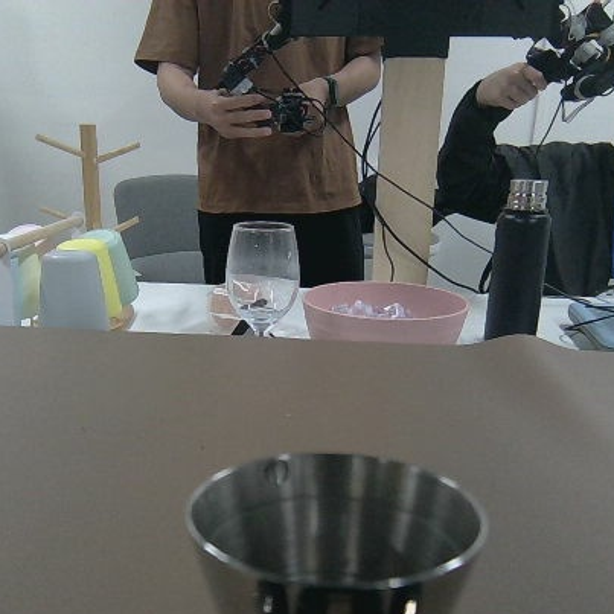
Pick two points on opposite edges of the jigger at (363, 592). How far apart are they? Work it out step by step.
Real span ≈ 4.3 cm
Edges: (212, 592), (457, 592)
Span in the image = 457 - 212 = 245 px
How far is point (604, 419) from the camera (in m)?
0.488
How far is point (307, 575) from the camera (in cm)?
14.1
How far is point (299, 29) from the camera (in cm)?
113.0
